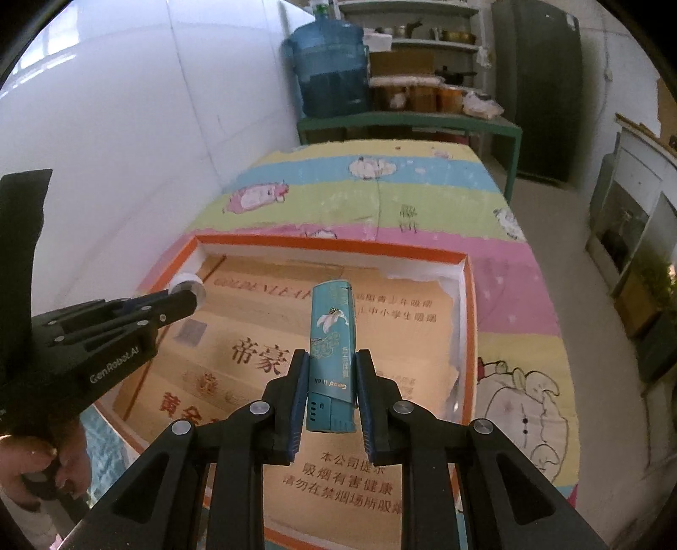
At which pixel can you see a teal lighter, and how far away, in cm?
(331,351), 12.3 cm

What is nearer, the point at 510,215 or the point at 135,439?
the point at 135,439

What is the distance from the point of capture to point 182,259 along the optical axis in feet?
0.88

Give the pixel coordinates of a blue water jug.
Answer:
(328,72)

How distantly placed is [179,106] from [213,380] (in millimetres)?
453

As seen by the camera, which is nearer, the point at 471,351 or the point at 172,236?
the point at 471,351

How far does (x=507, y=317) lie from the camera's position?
0.19 m

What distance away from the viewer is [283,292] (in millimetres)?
238

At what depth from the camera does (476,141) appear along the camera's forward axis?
149.9 centimetres

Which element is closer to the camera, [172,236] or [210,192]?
[172,236]

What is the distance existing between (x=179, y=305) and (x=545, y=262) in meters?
1.28

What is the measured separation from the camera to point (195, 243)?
285mm

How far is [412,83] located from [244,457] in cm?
101.7

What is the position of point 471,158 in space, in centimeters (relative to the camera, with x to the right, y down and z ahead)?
(28.0, -26.6, 42.9)

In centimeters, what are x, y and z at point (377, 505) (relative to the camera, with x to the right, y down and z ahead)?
(2.6, 12.8, 11.3)

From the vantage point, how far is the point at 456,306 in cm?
19.7

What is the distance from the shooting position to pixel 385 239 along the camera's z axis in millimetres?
275

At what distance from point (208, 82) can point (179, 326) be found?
0.49 meters

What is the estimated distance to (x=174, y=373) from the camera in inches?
7.49
